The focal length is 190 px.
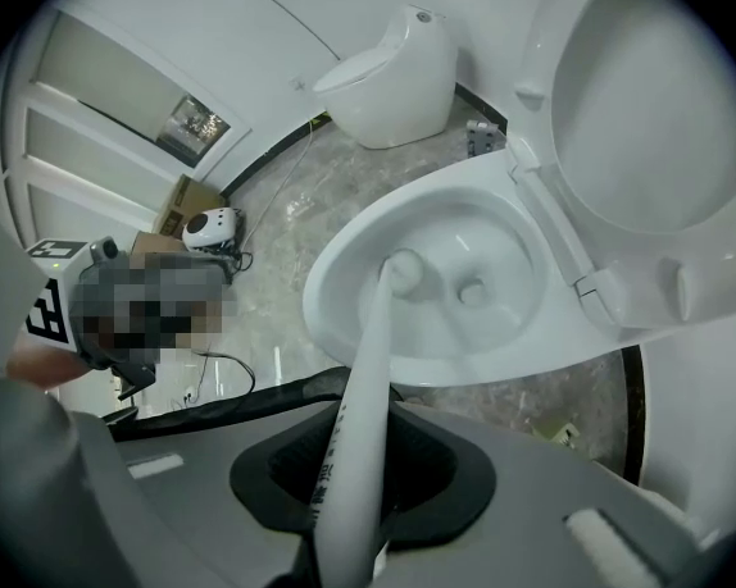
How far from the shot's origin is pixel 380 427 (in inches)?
3.08

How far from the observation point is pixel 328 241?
0.93 m

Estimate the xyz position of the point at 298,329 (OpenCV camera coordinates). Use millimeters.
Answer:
(-327, 166, 871)

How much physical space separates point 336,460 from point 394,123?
1.15 metres

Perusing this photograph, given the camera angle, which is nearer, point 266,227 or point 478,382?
point 478,382

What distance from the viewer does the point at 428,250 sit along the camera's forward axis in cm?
45.4

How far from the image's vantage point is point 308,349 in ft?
2.70

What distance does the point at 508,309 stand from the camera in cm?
35.4

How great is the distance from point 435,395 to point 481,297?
353mm

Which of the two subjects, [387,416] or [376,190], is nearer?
[387,416]

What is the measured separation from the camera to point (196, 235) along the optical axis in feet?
3.51

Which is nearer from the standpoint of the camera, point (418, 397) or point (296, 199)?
point (418, 397)

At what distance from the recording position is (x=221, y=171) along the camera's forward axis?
1.43 metres

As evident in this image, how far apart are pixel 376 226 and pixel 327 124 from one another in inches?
62.04

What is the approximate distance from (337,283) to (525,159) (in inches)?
15.43

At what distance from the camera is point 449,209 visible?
365 mm

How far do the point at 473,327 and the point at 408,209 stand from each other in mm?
297

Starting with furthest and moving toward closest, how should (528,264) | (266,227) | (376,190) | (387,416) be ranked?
1. (266,227)
2. (376,190)
3. (528,264)
4. (387,416)

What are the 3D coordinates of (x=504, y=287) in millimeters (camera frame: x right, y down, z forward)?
(307, -17, 389)

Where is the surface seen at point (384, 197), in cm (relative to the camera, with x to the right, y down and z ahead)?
(3.1, -18.5, 35.6)

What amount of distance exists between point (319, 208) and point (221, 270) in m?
0.99

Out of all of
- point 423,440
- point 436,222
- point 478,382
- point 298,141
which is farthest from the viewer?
point 298,141

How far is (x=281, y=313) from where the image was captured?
3.089 feet
